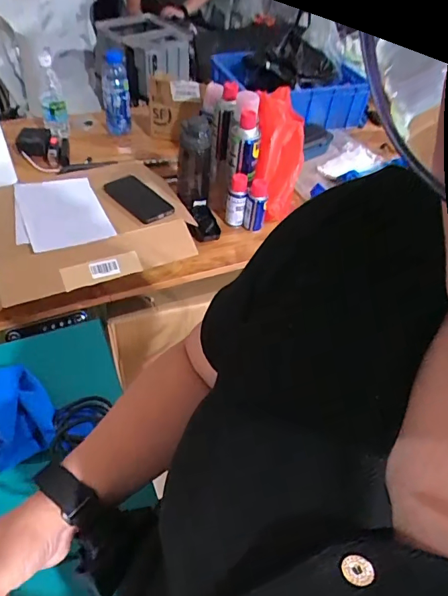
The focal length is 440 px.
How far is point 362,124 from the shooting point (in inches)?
55.43

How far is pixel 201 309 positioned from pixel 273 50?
2.783 ft

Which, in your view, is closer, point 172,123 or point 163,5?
point 172,123

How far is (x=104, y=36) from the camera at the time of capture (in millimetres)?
1790

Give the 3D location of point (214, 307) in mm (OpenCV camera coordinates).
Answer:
(-8, 8, 378)

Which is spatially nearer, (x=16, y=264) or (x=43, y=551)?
(x=43, y=551)

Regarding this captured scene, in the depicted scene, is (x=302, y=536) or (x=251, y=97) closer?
(x=302, y=536)

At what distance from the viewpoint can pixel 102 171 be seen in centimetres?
96.8

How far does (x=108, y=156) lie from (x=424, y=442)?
112.1 cm

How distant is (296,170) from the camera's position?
1.01m

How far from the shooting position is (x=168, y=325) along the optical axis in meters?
0.98

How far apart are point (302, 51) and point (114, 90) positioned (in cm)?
60.7

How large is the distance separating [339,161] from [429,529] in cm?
113.3

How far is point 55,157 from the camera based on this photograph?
3.481ft

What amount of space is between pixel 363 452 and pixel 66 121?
3.583 ft

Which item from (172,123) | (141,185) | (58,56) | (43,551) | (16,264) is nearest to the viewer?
(43,551)

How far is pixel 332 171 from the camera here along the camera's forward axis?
1.17 metres

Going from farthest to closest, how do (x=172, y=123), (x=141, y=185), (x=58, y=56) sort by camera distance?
(x=58, y=56)
(x=172, y=123)
(x=141, y=185)

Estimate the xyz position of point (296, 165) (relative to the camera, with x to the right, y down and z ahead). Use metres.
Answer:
(0.166, -0.304, 1.010)

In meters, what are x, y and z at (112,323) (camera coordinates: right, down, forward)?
(-0.238, 0.055, 0.942)

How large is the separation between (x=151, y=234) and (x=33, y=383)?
1.150ft

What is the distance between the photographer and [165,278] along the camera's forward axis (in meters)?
0.92

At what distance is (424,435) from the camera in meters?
0.18
